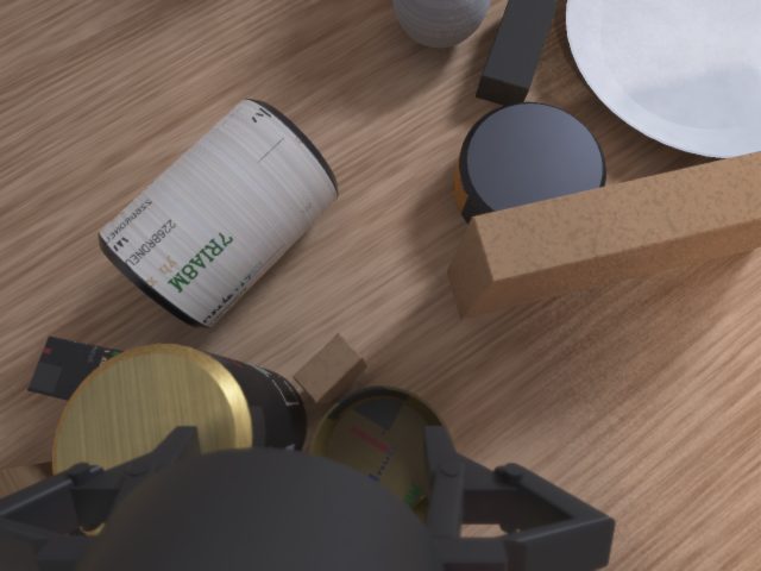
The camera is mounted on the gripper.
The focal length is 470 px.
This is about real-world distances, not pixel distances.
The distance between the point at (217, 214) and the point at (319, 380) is 9.3 cm.
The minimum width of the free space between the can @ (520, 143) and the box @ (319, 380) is 10.5 cm.
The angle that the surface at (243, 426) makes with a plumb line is 45 degrees.
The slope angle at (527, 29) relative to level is 0 degrees.
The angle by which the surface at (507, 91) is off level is 89 degrees.
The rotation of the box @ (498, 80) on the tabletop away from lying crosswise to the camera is 70 degrees.
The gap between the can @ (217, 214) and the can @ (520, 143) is 7.1 cm.
